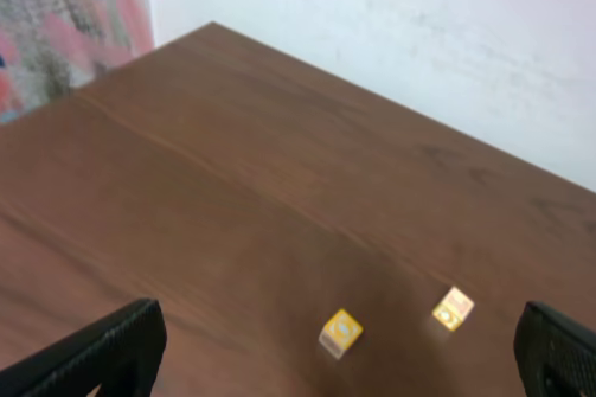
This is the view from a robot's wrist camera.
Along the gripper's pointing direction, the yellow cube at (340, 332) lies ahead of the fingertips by 20.2cm.
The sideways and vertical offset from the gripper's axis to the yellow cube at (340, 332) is 0.4cm to the right and 22.2cm down.
